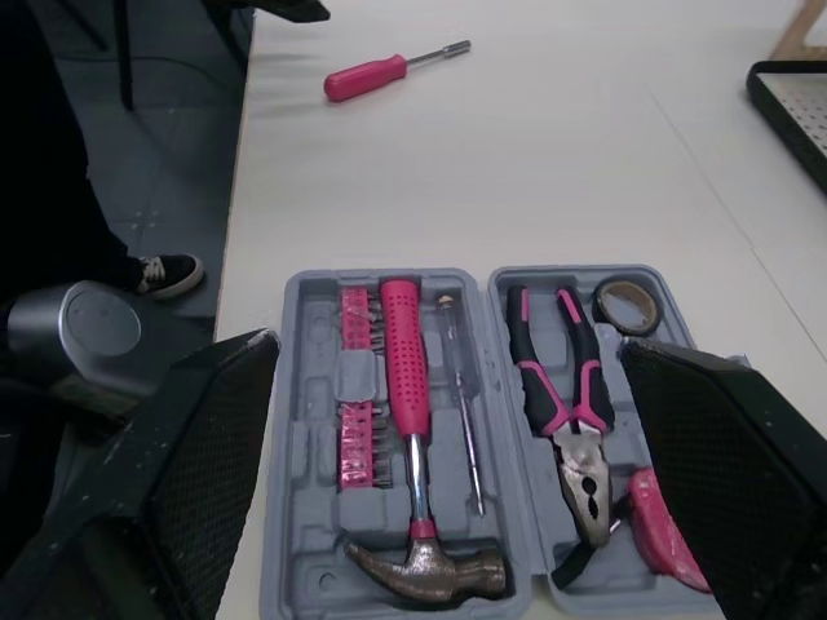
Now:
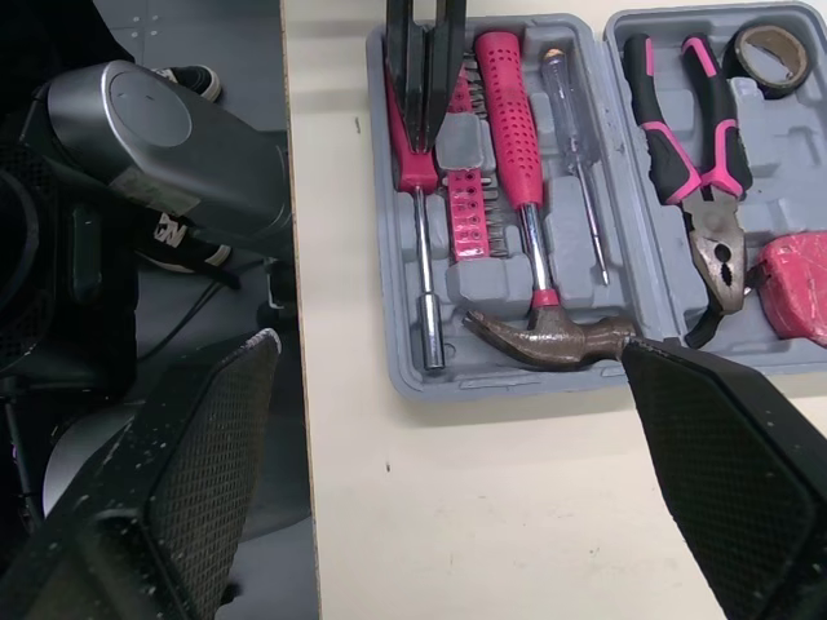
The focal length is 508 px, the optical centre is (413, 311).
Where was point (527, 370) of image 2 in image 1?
[399, 607]
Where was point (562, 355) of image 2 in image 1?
[433, 591]
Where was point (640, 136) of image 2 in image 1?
[515, 373]
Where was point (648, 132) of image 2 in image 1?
[522, 370]
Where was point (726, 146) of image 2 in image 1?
[590, 384]
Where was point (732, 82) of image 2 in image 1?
[595, 326]
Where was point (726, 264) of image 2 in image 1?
[593, 496]
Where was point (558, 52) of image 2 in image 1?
[449, 298]
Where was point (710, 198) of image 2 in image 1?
[577, 431]
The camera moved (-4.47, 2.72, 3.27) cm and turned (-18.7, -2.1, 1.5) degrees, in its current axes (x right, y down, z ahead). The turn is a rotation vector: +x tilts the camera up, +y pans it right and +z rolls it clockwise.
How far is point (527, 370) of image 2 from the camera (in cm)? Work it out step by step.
Match in image 1: (399, 607)
Lens distortion: small
With the camera's turn undone = (399, 607) rotated by (18.7, 2.1, -1.5) degrees = (423, 415)
Parallax in x = 423 - 527 = -104 px
Pixels from centre = 423 - 413 = 10 px
Depth = (focal length × move right - pixels from centre × move ahead) / parallax = (508 × (-4.47) - 10 × 3.27) / (-104) = (-2270.76 - 32.7) / (-104) = -2303.46 / (-104) = 22.1 cm
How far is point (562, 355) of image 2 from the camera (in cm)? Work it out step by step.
Match in image 1: (433, 591)
Lens distortion: small
With the camera's turn undone = (433, 591) rotated by (18.7, 2.1, -1.5) degrees = (453, 402)
Parallax in x = 453 - 562 = -109 px
Pixels from centre = 453 - 413 = 40 px
Depth = (focal length × move right - pixels from centre × move ahead) / parallax = (508 × (-4.47) - 40 × 3.27) / (-109) = (-2270.76 - 130.8) / (-109) = -2401.56 / (-109) = 22.0 cm
